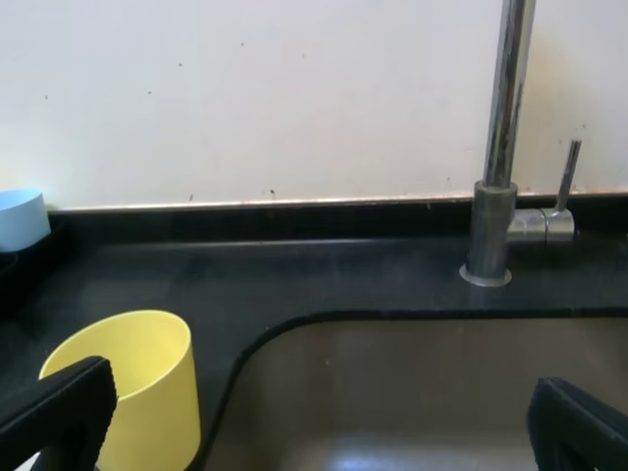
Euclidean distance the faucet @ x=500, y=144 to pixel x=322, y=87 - 19.4 cm.
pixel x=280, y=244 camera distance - 50.8 cm.
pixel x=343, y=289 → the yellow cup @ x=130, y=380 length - 20.3 cm.
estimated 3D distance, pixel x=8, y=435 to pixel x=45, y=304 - 42.2 cm.
